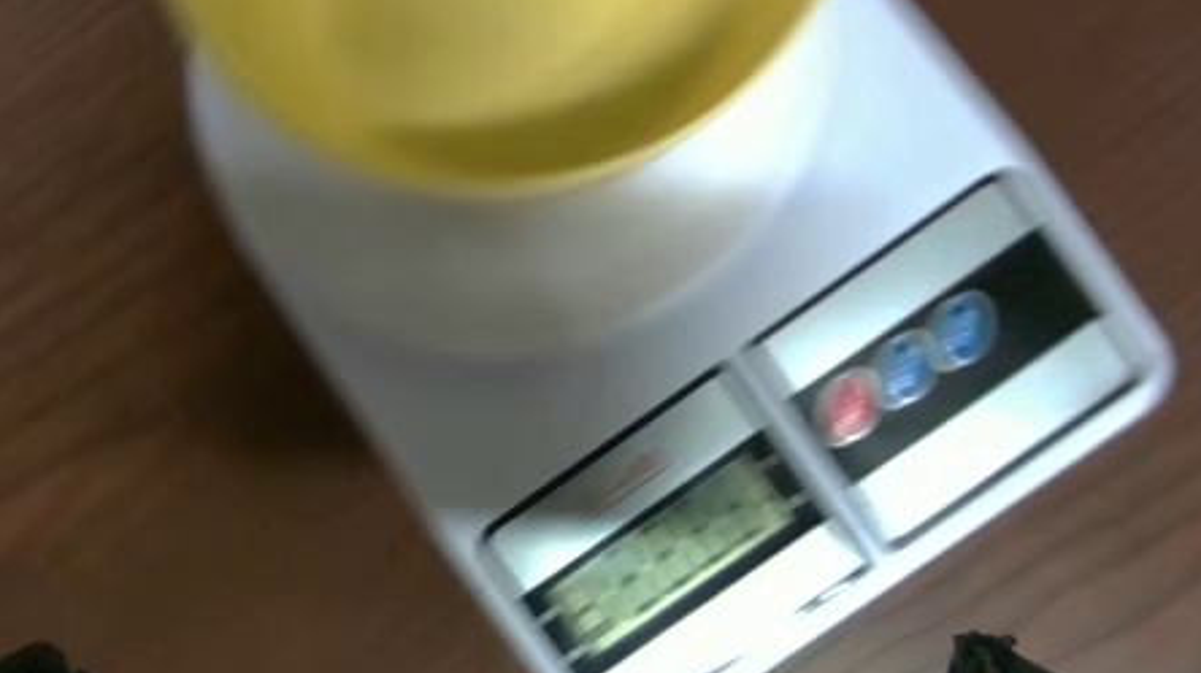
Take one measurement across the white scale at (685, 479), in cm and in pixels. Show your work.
True span ≈ 15.3 cm
Edge pixels: (375, 441), (946, 45)
Span in pixels = √((946 - 375)² + (441 - 45)²) = 695 px
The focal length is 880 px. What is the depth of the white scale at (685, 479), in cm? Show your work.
Distance from the camera = focal length × true span / span in pixels = 880 × 15.3 / 695 = 19.4 cm
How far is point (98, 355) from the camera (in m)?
0.231
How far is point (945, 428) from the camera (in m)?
0.188
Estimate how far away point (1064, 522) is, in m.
0.199
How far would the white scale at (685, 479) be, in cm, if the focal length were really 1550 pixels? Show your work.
Distance from the camera = focal length × true span / span in pixels = 1550 × 15.3 / 695 = 34.1 cm
